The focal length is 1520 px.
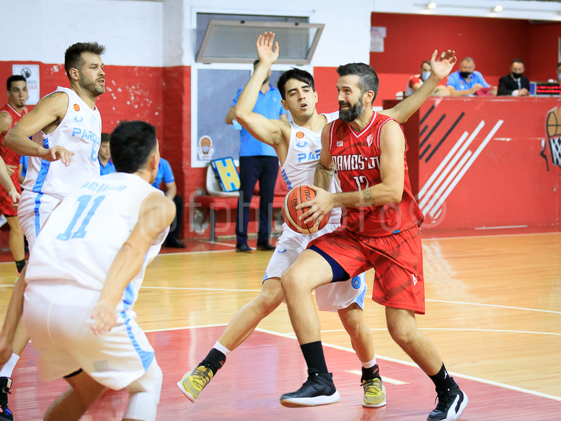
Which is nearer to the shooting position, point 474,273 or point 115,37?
point 474,273

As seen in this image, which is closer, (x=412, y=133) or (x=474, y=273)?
(x=474, y=273)

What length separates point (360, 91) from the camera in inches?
303

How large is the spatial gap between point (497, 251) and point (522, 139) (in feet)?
16.3

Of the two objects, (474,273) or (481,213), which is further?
(481,213)

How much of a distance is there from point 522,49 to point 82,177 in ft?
90.9

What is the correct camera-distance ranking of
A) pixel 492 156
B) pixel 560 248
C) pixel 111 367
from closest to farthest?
pixel 111 367 → pixel 560 248 → pixel 492 156

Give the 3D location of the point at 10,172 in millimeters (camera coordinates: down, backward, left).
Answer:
(-363, -14445, 2557)

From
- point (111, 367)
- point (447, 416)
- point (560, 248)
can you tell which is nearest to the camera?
point (111, 367)

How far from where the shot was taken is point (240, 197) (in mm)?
19313

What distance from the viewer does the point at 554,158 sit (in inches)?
938

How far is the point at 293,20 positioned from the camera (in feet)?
69.1

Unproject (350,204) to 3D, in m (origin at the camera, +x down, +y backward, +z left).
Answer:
(-0.03, -7.44, -0.34)

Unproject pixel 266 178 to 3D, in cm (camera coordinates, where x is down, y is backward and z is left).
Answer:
(-39, -1880, 18)

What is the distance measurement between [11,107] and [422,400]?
355 inches

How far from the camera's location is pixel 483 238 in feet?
69.0

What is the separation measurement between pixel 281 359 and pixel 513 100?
46.6ft

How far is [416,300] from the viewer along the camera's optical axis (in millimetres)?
7386

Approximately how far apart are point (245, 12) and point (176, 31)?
40.9 inches

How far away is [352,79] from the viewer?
25.3 feet

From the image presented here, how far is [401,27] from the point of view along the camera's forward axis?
32768mm

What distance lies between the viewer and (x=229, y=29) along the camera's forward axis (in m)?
20.1

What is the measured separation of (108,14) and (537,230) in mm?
7431
